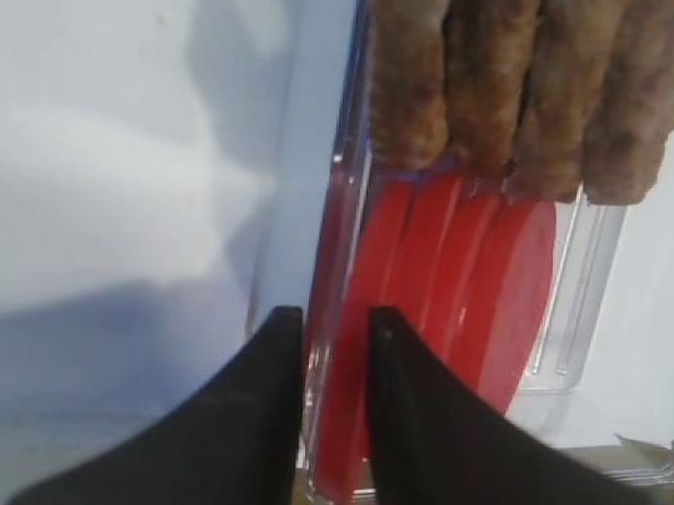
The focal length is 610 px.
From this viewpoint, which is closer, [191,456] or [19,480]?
[191,456]

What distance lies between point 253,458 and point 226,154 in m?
0.12

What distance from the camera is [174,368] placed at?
7.21 inches

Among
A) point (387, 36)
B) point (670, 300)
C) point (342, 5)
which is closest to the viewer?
point (387, 36)

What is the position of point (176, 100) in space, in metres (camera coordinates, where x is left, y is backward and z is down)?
(0.042, -0.160, -0.040)

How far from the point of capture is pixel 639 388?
258 millimetres

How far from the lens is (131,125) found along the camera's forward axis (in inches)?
6.24

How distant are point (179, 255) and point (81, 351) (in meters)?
0.04

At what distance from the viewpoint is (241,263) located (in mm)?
180

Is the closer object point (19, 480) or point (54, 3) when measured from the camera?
point (54, 3)

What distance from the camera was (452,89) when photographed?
0.12 metres

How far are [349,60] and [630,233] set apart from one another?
5.23 inches

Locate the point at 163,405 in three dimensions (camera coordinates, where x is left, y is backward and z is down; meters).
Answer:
(0.052, -0.186, 0.046)

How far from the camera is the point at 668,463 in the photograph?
206mm

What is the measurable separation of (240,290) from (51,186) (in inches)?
2.29

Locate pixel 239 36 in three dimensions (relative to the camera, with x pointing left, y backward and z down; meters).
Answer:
(0.026, -0.160, -0.057)

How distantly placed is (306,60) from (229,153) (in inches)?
1.31

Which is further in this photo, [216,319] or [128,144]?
[216,319]

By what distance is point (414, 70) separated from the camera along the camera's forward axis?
0.11 m

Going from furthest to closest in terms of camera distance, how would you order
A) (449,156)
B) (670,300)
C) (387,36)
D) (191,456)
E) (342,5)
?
(670,300), (342,5), (449,156), (387,36), (191,456)

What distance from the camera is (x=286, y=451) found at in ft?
0.32

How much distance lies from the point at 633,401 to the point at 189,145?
21.0cm

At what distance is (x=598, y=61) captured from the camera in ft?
0.41
